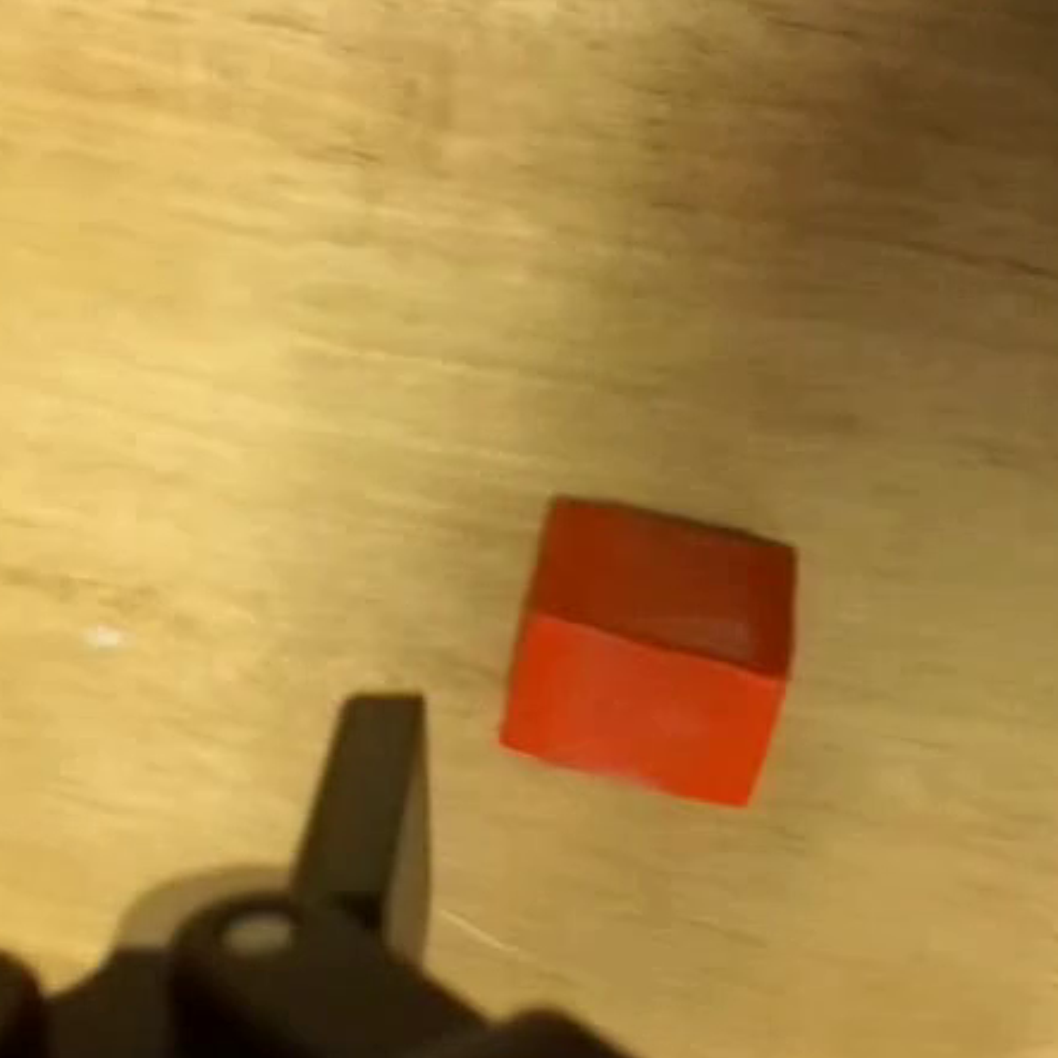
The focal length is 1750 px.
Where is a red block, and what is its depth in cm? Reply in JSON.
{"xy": [653, 655], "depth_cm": 25.8}
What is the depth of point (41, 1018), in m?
0.107
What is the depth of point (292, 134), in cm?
26.2
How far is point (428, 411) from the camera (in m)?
0.278
